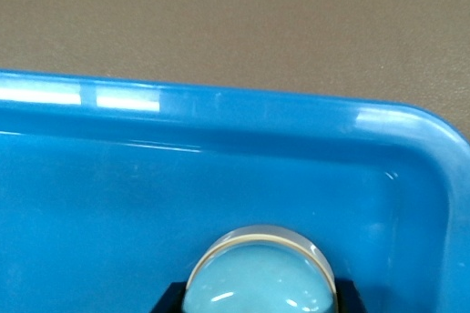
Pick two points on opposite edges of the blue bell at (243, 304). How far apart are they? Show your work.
Physical size ≈ 5.6 cm
Endpoints: (183, 304), (337, 304)
Size in the image = 337 - 183 = 154 px
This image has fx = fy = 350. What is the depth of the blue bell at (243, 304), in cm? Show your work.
Distance from the camera = focal length * physical size / size in the image = 350 * 5.6 / 154 = 12.7 cm
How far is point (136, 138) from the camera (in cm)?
14.8
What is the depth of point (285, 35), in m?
0.146
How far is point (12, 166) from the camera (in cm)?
15.5
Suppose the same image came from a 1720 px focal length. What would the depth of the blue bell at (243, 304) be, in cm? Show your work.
Distance from the camera = focal length * physical size / size in the image = 1720 * 5.6 / 154 = 62.5 cm
